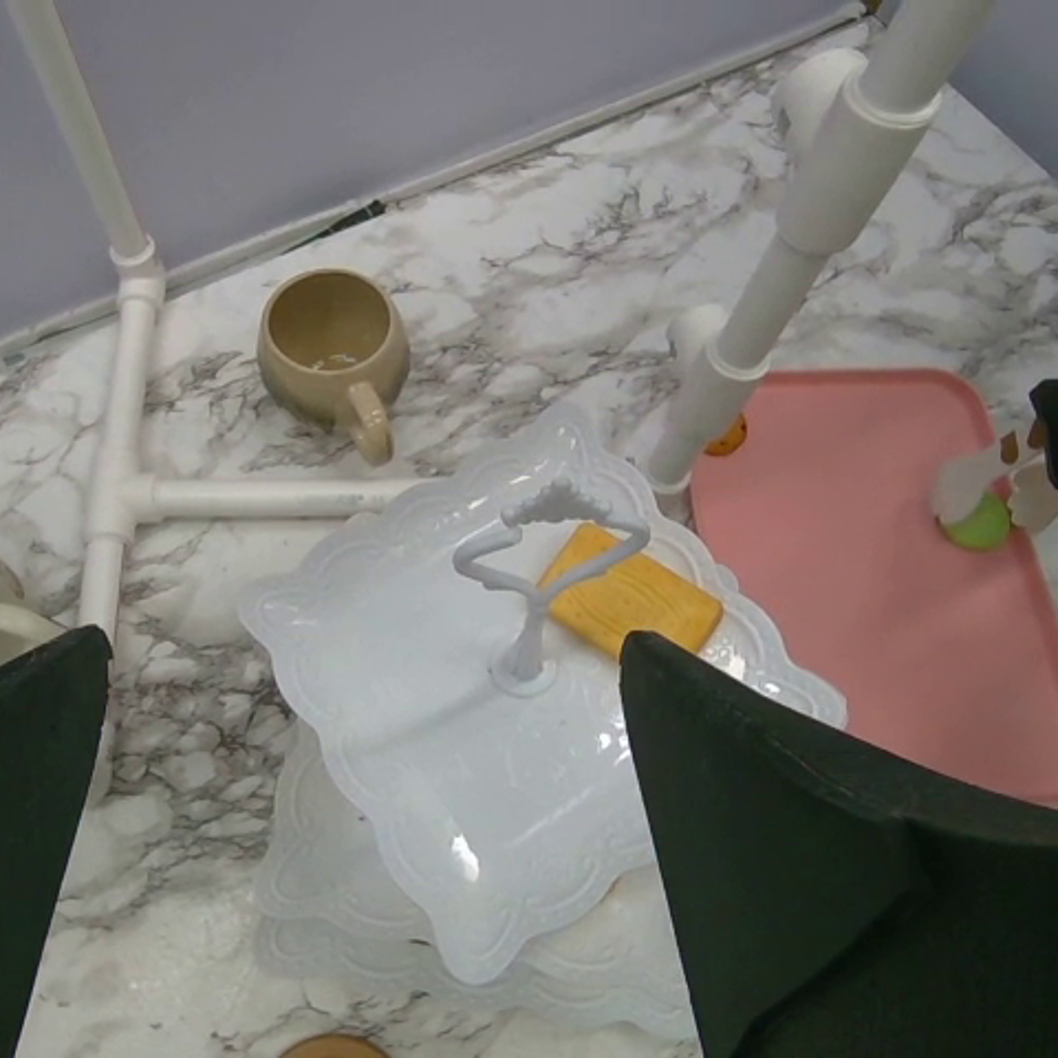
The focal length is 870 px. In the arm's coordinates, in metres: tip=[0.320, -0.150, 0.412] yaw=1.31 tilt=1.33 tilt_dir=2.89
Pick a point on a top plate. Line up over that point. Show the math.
Top plate: at (499, 803)
Going straight down, the gripper lands at: (382, 792)
Error right in the image ≈ 0.037 m
Error up in the image ≈ -0.004 m
Image right, in the arm's axes = (cos(yaw), sin(yaw)) = (cos(1.31), sin(1.31)) = (0.258, 0.966)
Image up, in the arm's axes = (-sin(yaw), cos(yaw)) = (-0.966, 0.258)
Move = error right × image right + error up × image up = 0.037 × (0.258, 0.966) + (-0.004) × (-0.966, 0.258) = (0.013, 0.035) m
Goal = tip + move = (0.320, -0.150) + (0.013, 0.035) = (0.333, -0.115) m
Length of the move = √(0.013² + 0.035²) = 0.037 m
Lined up before moving (within 0.02 m)? 0.037 ≥ 0.02, so no
